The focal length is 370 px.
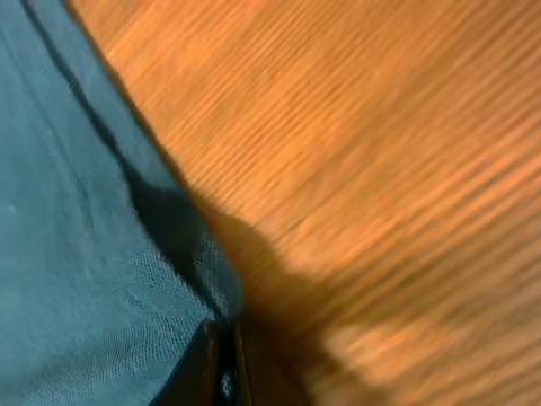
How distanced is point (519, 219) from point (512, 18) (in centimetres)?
4.6

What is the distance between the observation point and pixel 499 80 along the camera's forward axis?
0.090m

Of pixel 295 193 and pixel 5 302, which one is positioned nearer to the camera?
pixel 295 193

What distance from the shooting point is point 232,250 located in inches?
4.13

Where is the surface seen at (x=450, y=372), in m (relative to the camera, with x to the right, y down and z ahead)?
(0.041, 0.039, 0.088)

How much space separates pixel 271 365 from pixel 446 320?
0.150 ft

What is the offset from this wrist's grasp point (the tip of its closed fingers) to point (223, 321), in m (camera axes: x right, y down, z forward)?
(-0.003, -0.002, 0.006)

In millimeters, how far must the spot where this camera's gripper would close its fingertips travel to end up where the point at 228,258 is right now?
22

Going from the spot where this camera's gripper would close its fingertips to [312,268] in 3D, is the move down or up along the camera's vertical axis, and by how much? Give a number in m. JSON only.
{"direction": "up", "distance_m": 0.017}

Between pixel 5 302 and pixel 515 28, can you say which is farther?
pixel 5 302

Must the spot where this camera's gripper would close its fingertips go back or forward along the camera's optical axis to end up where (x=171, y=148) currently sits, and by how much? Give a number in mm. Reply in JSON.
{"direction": "forward", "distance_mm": 18}

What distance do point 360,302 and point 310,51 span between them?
0.069 metres

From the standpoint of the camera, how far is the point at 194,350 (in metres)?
0.072

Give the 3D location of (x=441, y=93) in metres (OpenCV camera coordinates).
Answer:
(0.041, -0.027, 0.093)

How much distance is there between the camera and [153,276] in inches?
4.18

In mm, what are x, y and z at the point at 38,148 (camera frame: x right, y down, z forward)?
(-85, -20, 125)

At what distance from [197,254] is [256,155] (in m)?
0.033

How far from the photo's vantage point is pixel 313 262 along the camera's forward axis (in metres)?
0.097

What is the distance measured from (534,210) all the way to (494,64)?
1.37 inches

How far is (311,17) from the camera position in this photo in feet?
0.343

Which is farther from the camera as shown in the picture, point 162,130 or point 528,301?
point 162,130

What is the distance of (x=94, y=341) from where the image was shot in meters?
0.110

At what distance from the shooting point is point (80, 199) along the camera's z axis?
0.385 ft

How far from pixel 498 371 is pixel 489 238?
0.096 feet

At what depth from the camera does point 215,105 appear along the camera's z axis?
0.354ft
